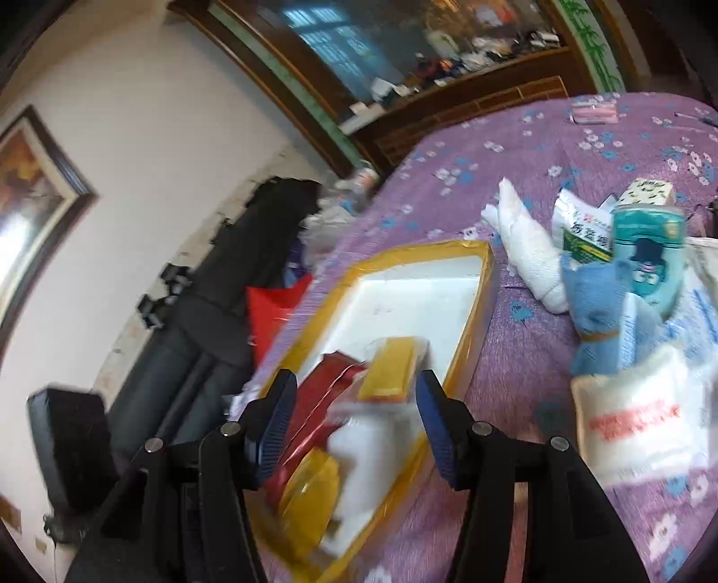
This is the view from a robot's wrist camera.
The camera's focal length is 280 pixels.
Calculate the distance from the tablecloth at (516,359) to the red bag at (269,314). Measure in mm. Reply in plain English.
approx 769mm
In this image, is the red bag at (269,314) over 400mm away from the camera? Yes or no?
Yes
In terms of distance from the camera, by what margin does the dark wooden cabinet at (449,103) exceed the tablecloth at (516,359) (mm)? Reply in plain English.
Around 707mm deeper.
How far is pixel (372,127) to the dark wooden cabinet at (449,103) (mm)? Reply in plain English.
Around 431mm.
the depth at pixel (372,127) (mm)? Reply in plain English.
Depth: 1179mm.
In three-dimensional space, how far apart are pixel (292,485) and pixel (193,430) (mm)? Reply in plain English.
About 988mm apart.
